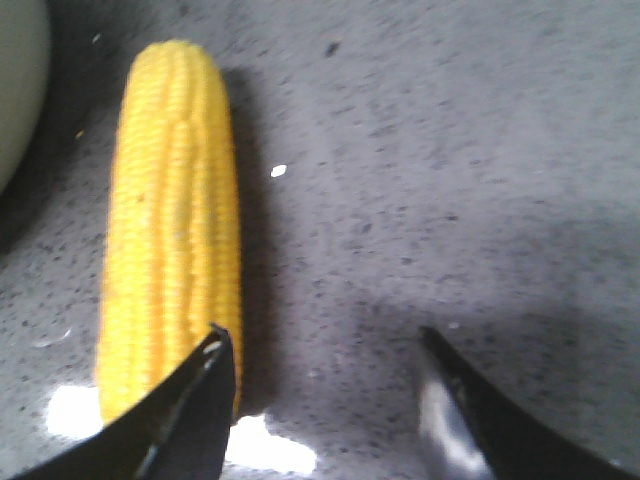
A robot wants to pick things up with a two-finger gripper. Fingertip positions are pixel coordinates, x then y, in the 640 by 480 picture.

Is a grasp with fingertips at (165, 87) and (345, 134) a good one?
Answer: No

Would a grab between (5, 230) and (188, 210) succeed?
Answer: No

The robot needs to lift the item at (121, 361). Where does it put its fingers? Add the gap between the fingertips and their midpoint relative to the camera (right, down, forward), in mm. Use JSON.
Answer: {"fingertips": [[106, 239], [271, 213]], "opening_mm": 67, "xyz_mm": [-53, -1, 193]}

